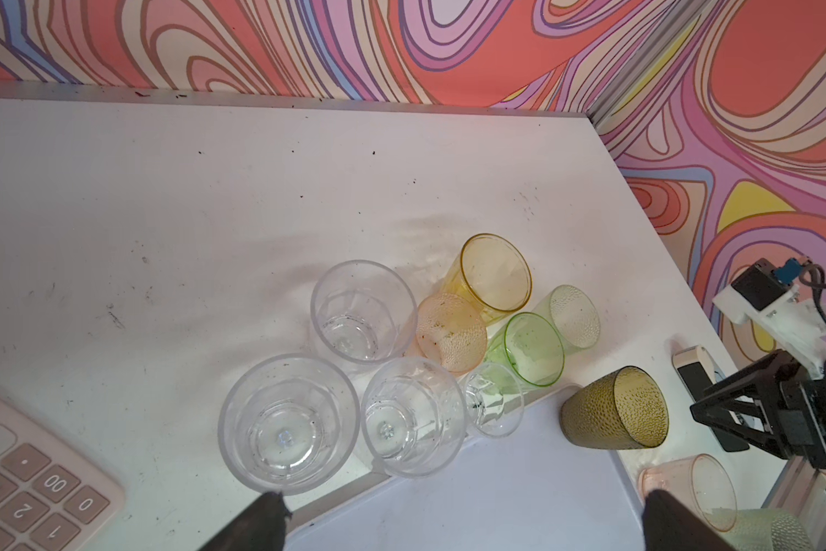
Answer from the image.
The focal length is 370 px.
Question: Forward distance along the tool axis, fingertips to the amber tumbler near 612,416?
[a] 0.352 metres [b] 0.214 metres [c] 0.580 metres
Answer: [b] 0.214 metres

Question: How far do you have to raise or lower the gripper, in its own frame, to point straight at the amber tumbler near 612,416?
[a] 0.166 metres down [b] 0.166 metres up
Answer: [a] 0.166 metres down

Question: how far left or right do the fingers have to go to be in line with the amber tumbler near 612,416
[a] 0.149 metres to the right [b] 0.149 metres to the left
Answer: [a] 0.149 metres to the right

